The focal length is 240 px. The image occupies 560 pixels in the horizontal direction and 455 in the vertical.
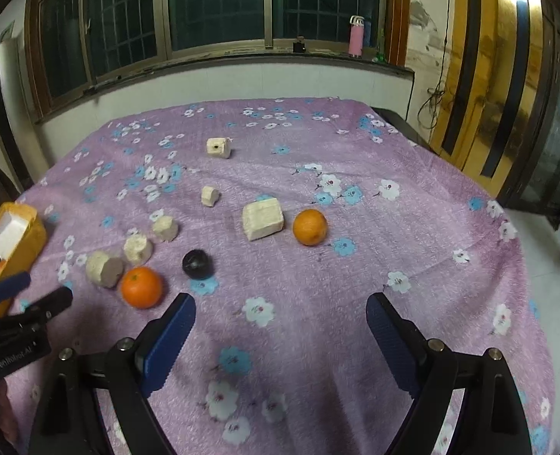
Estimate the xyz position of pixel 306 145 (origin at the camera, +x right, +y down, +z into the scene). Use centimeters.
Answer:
(3.9, -11.8, 32.7)

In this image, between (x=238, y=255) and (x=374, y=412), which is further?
(x=238, y=255)

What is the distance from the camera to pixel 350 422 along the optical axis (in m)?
0.101

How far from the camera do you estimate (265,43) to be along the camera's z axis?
92.7cm

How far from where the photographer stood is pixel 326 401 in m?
0.113

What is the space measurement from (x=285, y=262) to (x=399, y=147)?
0.254 meters

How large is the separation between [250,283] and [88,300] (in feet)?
0.505

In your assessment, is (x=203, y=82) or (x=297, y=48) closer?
(x=297, y=48)

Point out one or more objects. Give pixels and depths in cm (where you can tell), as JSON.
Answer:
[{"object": "smaller orange", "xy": [309, 227], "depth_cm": 18.9}, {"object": "tiled floor", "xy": [551, 248]}, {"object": "dark plum", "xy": [197, 263], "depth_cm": 17.2}]

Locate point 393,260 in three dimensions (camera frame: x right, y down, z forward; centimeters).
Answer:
(9.7, 2.8, 18.5)

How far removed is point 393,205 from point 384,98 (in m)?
1.105

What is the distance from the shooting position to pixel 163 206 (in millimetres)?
240

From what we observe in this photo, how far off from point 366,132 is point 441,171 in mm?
140

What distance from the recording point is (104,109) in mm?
1033

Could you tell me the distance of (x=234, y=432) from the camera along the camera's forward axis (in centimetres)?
9.8

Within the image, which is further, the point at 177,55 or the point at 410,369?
the point at 177,55

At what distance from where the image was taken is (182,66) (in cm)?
93.2

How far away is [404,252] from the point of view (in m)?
0.189
